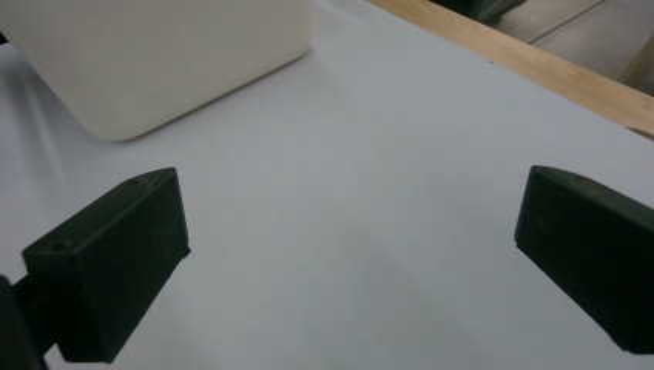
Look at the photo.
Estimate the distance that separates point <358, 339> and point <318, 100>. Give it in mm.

221 mm.

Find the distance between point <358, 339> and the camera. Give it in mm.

195 mm.

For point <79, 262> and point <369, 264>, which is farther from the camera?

Point <369, 264>.

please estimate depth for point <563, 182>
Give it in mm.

77 mm.

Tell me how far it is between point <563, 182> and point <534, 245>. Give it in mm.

18 mm.

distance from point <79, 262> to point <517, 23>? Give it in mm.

2232 mm.

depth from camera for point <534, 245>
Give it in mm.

85 mm.

